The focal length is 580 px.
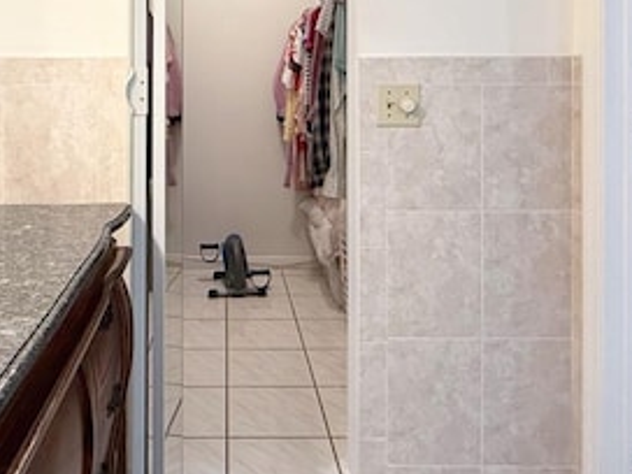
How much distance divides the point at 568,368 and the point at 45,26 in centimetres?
162

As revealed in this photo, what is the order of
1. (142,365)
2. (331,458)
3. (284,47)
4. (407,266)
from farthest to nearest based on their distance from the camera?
(284,47) → (331,458) → (407,266) → (142,365)

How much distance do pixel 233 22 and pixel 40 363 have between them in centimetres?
290

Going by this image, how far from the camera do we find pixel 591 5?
1464 millimetres

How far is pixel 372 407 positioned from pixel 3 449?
1.15 metres

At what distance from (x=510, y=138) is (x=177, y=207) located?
0.90m

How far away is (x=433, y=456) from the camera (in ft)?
5.72

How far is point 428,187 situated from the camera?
1.59m

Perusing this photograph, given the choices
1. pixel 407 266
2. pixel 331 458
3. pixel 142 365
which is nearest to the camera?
pixel 142 365

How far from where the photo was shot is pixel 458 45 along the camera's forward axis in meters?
1.52

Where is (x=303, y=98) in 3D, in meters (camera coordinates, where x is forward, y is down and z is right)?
(2.92, -0.72, -0.08)

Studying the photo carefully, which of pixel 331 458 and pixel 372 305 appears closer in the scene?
pixel 372 305

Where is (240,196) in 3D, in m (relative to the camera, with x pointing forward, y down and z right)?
(3.53, -0.27, -0.48)

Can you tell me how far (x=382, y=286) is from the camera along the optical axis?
162cm

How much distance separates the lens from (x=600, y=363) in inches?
64.8

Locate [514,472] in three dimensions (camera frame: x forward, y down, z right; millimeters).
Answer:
(1785, 568, 484)

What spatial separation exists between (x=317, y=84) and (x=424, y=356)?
63.7 inches

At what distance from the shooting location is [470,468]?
1.76m

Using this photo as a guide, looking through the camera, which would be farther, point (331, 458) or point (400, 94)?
point (331, 458)

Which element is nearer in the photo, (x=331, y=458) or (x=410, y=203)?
(x=410, y=203)

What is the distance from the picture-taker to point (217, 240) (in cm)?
357

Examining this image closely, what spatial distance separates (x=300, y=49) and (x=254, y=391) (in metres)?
1.66

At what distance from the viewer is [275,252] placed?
11.9 ft
